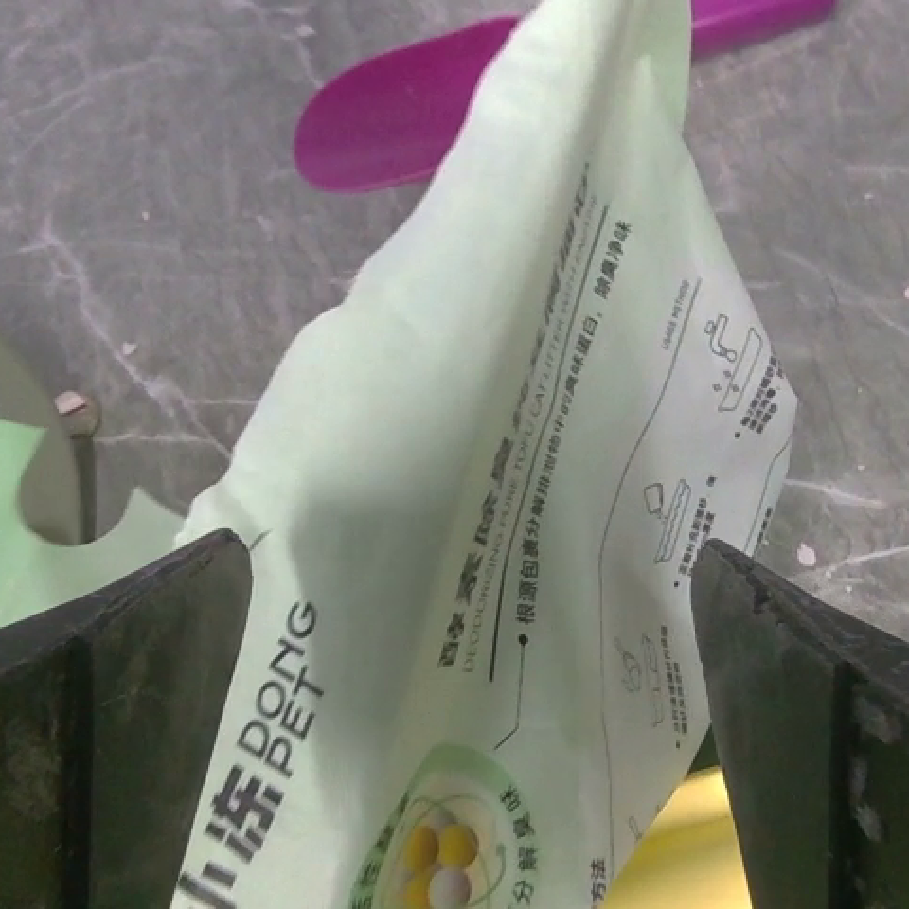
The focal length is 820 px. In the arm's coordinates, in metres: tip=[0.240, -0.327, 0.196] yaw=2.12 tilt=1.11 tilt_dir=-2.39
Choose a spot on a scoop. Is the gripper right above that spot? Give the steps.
Scoop: at (379, 122)
Spot straight below the gripper: (557, 569)
Error right in the picture ≈ -0.109 m
Error up in the picture ≈ 0.198 m
Picture right, in the arm's axes = (cos(yaw), sin(yaw)) = (cos(2.12), sin(2.12)) = (-0.522, 0.853)
Picture up, in the arm's axes = (-sin(yaw), cos(yaw)) = (-0.853, -0.522)
Move = error right * picture right + error up * picture up = -0.109 * (-0.522, 0.853) + 0.198 * (-0.853, -0.522) = (-0.112, -0.196) m
New position = tip + move = (0.240, -0.327) + (-0.112, -0.196) = (0.128, -0.523) m
Length of the move = sqrt((-0.112)^2 + (-0.196)^2) = 0.226 m
Lined up (within 0.02 m)? 0.226 >= 0.02, so no
